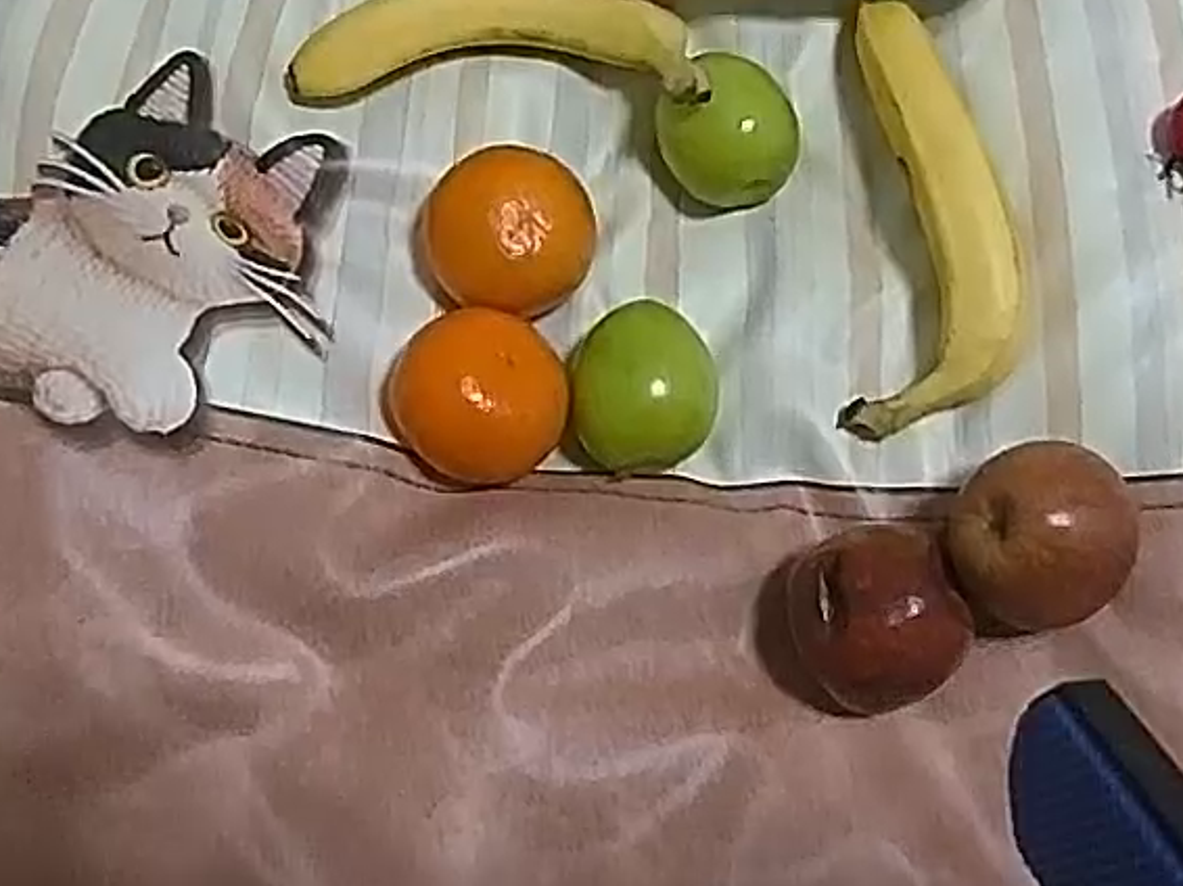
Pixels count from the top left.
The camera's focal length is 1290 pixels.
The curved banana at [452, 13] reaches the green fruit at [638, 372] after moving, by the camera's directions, 65 millimeters right, 139 millimeters down and 57 millimeters back.
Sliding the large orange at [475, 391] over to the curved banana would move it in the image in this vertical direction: up.
